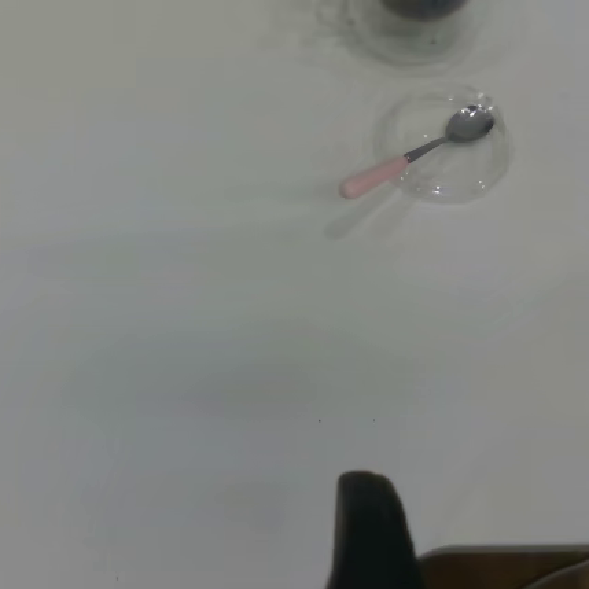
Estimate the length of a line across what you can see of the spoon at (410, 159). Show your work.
True size ≈ 12.1 cm
Edge pixels: (346, 198), (489, 112)
Apparent size = √((489 - 346)² + (198 - 112)²) = 167 px
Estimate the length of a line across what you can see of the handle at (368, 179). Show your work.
True size ≈ 5.2 cm
Edge pixels: (341, 193), (407, 160)
Apparent size = √((407 - 341)² + (193 - 160)²) = 74 px
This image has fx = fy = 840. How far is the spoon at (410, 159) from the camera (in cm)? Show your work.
Depth = focal length × true size / apparent size = 840 × 12.1 / 167 = 60.9 cm
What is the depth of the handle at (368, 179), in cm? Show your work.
Depth = focal length × true size / apparent size = 840 × 5.2 / 74 = 59.0 cm
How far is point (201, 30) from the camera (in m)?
0.628
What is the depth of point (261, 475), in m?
0.483
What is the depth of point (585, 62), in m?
0.608
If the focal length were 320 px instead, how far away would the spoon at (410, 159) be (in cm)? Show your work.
Depth = focal length × true size / apparent size = 320 × 12.1 / 167 = 23.2 cm
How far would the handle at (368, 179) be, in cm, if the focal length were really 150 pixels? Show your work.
Depth = focal length × true size / apparent size = 150 × 5.2 / 74 = 10.5 cm
